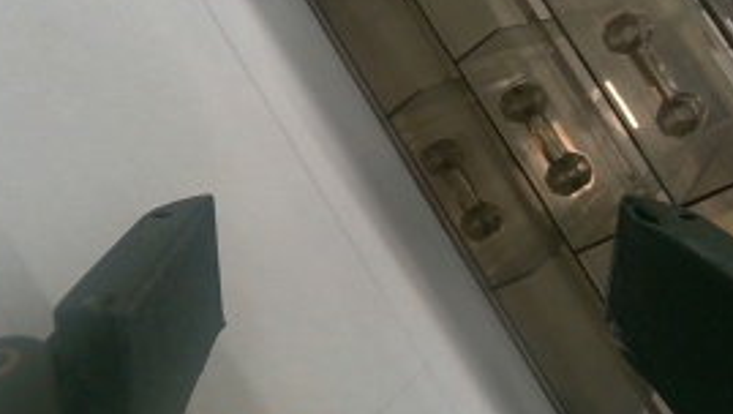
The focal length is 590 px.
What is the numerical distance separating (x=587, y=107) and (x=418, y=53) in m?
0.06

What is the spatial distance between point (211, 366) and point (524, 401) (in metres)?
0.11

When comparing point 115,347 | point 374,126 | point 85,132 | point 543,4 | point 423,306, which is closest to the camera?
point 115,347

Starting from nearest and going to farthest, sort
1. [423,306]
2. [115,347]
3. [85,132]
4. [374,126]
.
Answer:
[115,347], [85,132], [423,306], [374,126]

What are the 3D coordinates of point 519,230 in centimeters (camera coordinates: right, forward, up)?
(5.0, 19.4, -0.8)

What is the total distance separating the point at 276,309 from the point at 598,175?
0.10m

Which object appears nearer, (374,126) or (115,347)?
(115,347)

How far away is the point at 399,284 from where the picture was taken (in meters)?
0.19

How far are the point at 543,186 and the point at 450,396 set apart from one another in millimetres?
71

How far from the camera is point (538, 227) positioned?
0.624 ft

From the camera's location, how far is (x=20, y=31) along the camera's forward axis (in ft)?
0.47

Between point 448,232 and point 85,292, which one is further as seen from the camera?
point 448,232

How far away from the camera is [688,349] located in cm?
8.1

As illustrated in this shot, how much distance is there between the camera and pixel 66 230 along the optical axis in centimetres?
13.1

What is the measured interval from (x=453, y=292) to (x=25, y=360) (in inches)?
6.06

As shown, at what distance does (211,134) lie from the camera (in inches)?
6.54

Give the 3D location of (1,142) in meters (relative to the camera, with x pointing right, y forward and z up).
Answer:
(-0.081, 0.130, 0.014)

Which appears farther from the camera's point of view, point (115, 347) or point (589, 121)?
point (589, 121)

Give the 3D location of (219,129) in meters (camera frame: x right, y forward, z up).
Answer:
(-0.042, 0.169, 0.022)

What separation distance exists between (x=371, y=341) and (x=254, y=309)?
3.8cm

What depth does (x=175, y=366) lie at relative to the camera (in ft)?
0.27

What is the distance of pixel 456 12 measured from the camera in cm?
18.4

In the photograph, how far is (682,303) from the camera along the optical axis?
8.1cm
